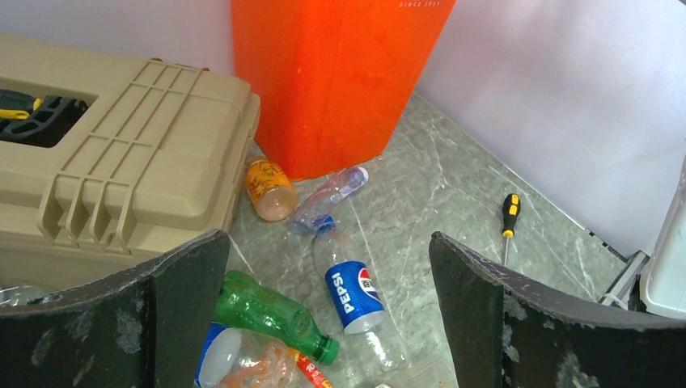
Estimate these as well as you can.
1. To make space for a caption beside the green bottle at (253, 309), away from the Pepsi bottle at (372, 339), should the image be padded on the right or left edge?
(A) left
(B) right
A
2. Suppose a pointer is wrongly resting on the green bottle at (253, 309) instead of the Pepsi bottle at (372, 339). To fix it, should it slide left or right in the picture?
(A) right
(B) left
A
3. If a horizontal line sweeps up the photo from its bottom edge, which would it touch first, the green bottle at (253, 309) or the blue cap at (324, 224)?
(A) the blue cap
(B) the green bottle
B
